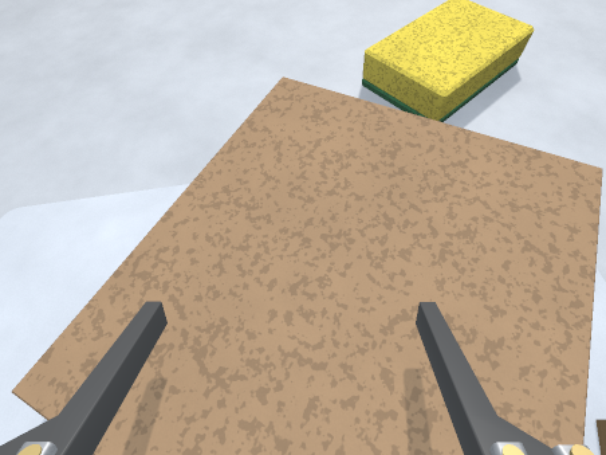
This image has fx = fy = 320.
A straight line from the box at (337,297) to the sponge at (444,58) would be 19 cm long.
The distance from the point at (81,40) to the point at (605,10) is 51 cm.
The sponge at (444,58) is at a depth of 22 cm.
